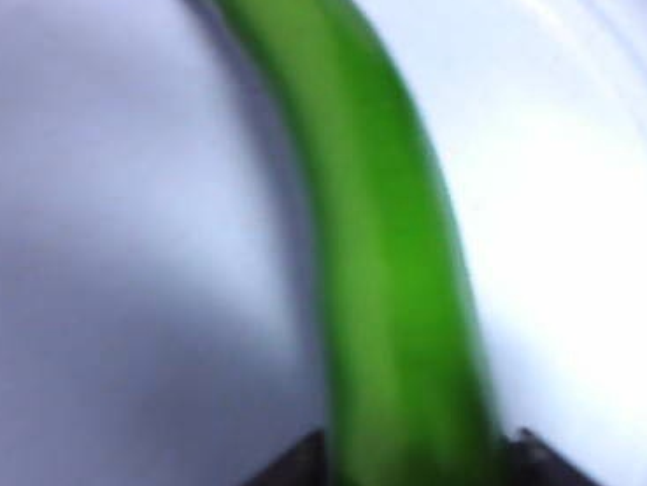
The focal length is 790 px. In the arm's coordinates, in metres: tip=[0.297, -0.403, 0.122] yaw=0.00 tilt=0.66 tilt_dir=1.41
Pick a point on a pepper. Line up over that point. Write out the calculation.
Pepper: at (390, 313)
Where the gripper would land: (421, 457)
Offset right in the image ≈ -0.007 m
Offset up in the image ≈ 0.021 m
Image right, in the arm's axes = (cos(yaw), sin(yaw)) = (cos(0.00), sin(0.00)) = (1.000, 0.000)
Image up, in the arm's axes = (-sin(yaw), cos(yaw)) = (0.000, 1.000)
Move = offset right × image right + offset up × image up = -0.007 × (1.000, 0.000) + 0.021 × (0.000, 1.000) = (-0.007, 0.021) m
New position = tip + move = (0.297, -0.403) + (-0.007, 0.021) = (0.290, -0.382) m
Distance to move = √((-0.007)² + 0.021²) = 0.022 m
Lined up before the move (within 0.02 m)? 0.022 ≥ 0.02, so no
